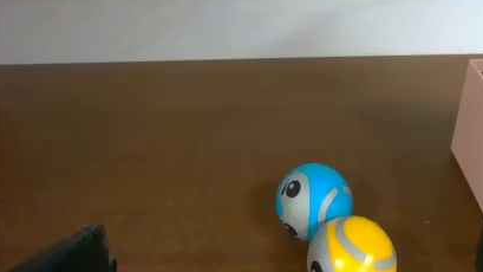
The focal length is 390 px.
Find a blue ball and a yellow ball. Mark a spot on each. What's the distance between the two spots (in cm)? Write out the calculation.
Blue ball: at (314, 196), depth ≈ 27.7 cm
Yellow ball: at (351, 250), depth ≈ 23.3 cm
Difference across the image ≈ 3.0 cm
Depth difference = 27.7 - 23.3 = 4.4 cm
Total distance = √(difference across the image² + depth difference²) = √(3.0² + 4.4²) = 5.3 cm
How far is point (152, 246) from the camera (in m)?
0.306
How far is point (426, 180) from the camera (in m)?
0.364
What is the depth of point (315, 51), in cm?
62.5
